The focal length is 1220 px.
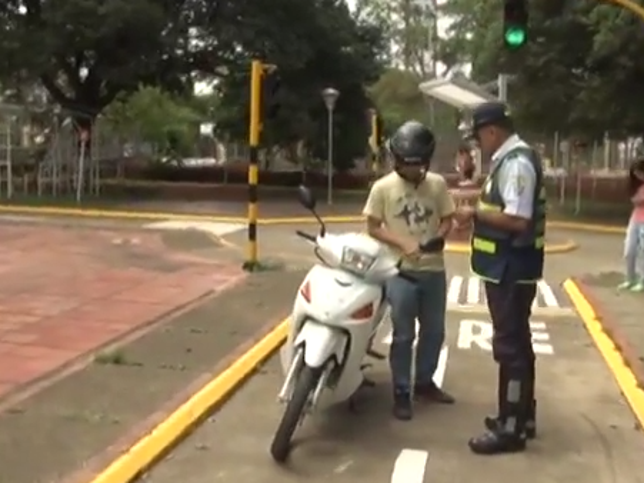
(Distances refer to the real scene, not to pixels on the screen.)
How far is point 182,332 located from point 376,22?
1436 inches

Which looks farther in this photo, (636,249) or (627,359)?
(636,249)

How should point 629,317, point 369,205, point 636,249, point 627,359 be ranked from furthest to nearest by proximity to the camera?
point 636,249 > point 629,317 > point 627,359 > point 369,205

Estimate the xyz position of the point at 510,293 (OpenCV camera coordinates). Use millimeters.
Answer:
(1012, 280, 6511)

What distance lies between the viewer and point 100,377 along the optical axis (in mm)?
8403

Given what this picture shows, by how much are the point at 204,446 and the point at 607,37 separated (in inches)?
841

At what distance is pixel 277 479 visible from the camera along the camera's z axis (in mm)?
6239

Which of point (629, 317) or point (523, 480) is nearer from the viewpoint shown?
point (523, 480)

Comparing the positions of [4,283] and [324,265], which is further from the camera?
[4,283]

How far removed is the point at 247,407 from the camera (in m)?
7.83

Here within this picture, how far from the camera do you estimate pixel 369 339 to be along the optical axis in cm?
681

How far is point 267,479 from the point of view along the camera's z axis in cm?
625

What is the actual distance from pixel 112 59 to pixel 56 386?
2578cm

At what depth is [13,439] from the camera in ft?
22.0

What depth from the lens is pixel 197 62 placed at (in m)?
34.7

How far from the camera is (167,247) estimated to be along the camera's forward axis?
726 inches

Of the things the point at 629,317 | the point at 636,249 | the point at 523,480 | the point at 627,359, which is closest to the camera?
the point at 523,480

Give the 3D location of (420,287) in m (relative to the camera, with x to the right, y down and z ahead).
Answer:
(0.61, 0.29, 7.47)

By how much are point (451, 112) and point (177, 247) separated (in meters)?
43.1

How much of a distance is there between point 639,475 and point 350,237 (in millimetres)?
1994

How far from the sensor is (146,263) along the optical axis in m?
15.8

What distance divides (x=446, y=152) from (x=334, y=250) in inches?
1287

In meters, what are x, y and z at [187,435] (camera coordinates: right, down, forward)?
(-0.78, 1.12, 7.07)
